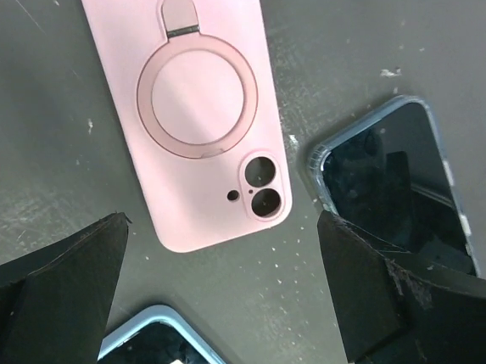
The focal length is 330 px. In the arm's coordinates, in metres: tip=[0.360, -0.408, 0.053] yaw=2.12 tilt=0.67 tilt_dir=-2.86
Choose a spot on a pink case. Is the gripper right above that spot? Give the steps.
Pink case: pixel (179, 38)
Where the gripper would land: (212, 205)
Gap right in the image ≈ -0.015 m
Gap up in the image ≈ 0.079 m
Image right, in the arm's axes = (cos(yaw), sin(yaw)) = (cos(2.12), sin(2.12)) = (-0.522, 0.853)
Image up, in the arm's axes = (-sin(yaw), cos(yaw)) = (-0.853, -0.522)
Move = gap right * image right + gap up * image up = -0.015 * (-0.522, 0.853) + 0.079 * (-0.853, -0.522) = (-0.060, -0.054) m
Target = tip + move = (0.360, -0.408) + (-0.060, -0.054) = (0.300, -0.462) m
Distance to move = sqrt((-0.060)^2 + (-0.054)^2) = 0.081 m
Lined up (within 0.02 m)? 0.081 >= 0.02, so no
